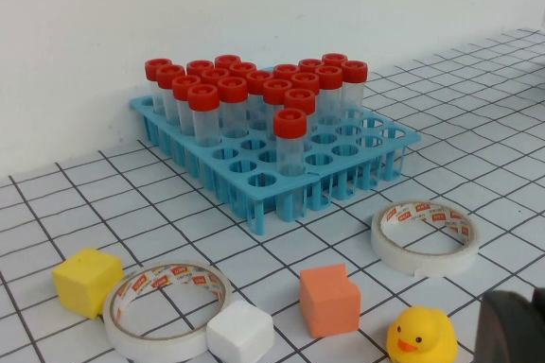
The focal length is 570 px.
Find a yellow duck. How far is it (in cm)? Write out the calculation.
Pixel: (421, 337)
Endpoints: (387, 341), (456, 341)
Size in the image = 456 - 387 = 69 px
Real size ≈ 4.6 cm
Depth = focal length · real size / size in the image = 570 · 4.6 / 69 = 38.0 cm
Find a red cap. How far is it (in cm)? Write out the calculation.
Pixel: (202, 96)
Endpoints: (187, 97), (218, 97)
Size in the image = 218 - 187 = 31 px
Real size ≈ 2.8 cm
Depth = focal length · real size / size in the image = 570 · 2.8 / 31 = 51.5 cm
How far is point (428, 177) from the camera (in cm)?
63.1
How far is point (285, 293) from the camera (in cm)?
46.1
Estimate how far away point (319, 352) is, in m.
0.41
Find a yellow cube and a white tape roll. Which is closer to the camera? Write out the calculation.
Yellow cube: at (85, 278), depth ≈ 42.0 cm
White tape roll: at (417, 264), depth ≈ 47.8 cm
Compare the depths: 42.0 < 47.8
Answer: yellow cube
